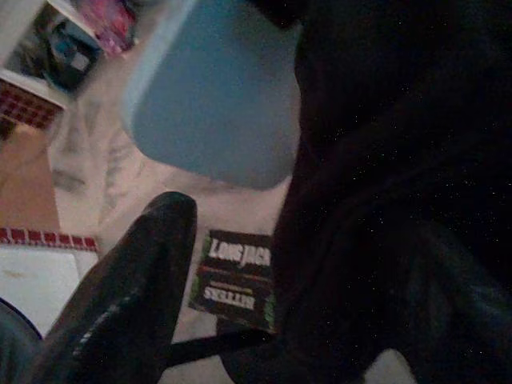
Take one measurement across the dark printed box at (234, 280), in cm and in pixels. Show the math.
Physical size ~ 19.2 cm
Edge pixels: (230, 320), (240, 233)
Apparent size = sqrt((240 - 230)**2 + (320 - 233)**2) = 88 px
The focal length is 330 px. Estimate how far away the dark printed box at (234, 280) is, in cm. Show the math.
Depth = focal length * physical size / apparent size = 330 * 19.2 / 88 = 72.0 cm
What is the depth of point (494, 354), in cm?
6.3
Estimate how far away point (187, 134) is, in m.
0.256
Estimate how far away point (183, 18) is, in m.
0.211
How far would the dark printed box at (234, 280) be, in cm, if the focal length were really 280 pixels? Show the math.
Depth = focal length * physical size / apparent size = 280 * 19.2 / 88 = 61.1 cm
